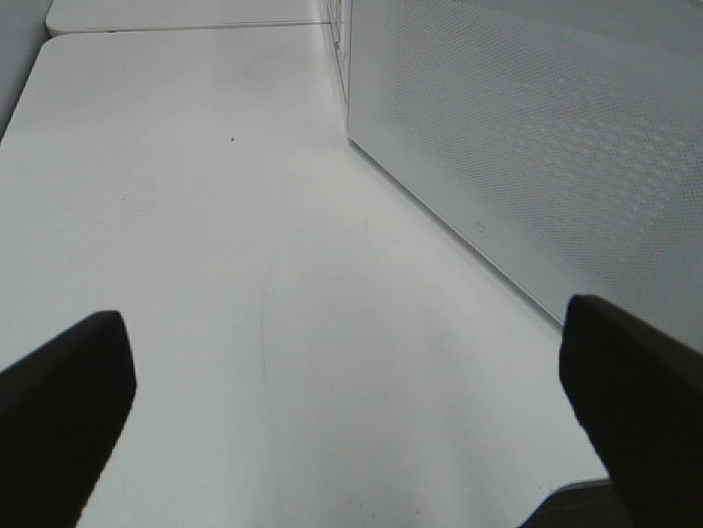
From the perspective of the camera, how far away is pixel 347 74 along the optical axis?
1.603ft

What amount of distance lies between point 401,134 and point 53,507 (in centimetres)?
40.8

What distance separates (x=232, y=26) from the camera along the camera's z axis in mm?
678

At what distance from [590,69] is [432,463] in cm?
24.7

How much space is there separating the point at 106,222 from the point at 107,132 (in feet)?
0.42

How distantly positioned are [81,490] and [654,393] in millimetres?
103

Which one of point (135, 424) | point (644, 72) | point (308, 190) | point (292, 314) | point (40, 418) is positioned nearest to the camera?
point (40, 418)

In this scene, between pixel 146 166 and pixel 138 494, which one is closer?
pixel 138 494

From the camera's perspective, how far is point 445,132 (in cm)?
41.0

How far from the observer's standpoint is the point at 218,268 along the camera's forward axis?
43.9 cm

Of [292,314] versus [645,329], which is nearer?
[645,329]

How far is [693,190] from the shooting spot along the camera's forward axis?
0.27 m

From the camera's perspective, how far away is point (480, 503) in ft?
1.09

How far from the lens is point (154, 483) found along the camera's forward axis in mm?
336

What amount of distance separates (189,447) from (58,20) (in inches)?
23.70

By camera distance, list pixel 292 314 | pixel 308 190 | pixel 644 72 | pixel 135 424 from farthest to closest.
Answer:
pixel 308 190 > pixel 292 314 > pixel 135 424 > pixel 644 72

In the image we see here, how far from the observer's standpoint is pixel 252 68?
0.62 metres

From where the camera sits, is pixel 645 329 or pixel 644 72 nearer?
pixel 645 329

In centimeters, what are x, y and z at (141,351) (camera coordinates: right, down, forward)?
(-15.0, 6.2, 39.2)

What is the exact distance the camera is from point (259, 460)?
0.35 meters

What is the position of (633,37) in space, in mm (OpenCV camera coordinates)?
(136, -109, 260)

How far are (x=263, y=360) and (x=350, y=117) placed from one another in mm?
253

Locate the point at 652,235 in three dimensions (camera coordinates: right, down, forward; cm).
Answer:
(16.6, -1.6, 30.2)
